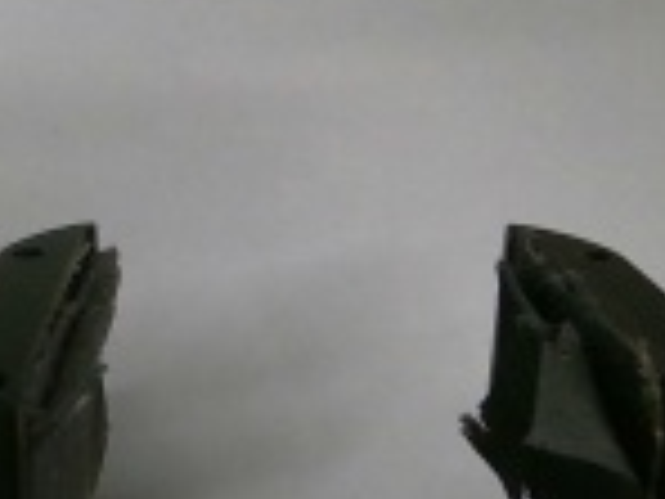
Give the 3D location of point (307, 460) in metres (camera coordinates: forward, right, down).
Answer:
(0.136, -0.004, 0.029)

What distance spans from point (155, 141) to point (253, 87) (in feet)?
0.072

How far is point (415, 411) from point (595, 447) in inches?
2.64

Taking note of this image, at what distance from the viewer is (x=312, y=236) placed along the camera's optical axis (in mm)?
153

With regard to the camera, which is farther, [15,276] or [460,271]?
[460,271]

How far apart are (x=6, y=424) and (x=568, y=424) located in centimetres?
4.7

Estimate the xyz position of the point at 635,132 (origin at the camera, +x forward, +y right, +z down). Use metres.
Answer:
(0.204, 0.060, -0.023)

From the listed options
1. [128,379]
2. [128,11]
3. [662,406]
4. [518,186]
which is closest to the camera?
[662,406]

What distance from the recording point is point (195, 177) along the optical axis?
0.480 ft

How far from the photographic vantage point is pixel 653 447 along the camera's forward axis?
0.254 feet

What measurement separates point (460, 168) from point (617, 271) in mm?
79

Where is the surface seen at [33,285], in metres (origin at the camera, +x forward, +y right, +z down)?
(0.085, -0.027, 0.003)

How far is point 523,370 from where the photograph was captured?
0.326 feet

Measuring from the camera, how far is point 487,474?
5.93 inches

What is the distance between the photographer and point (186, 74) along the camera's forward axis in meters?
0.154

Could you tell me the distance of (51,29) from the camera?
5.70 inches

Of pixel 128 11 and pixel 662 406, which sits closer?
pixel 662 406

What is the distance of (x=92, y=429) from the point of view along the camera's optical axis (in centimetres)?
8.9

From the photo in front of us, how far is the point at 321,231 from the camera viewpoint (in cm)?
15.4

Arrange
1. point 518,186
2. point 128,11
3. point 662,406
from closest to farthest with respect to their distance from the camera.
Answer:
point 662,406 → point 128,11 → point 518,186

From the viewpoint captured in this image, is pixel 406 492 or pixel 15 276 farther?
pixel 406 492

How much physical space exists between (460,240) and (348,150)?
24 mm

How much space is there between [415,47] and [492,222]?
0.036 metres
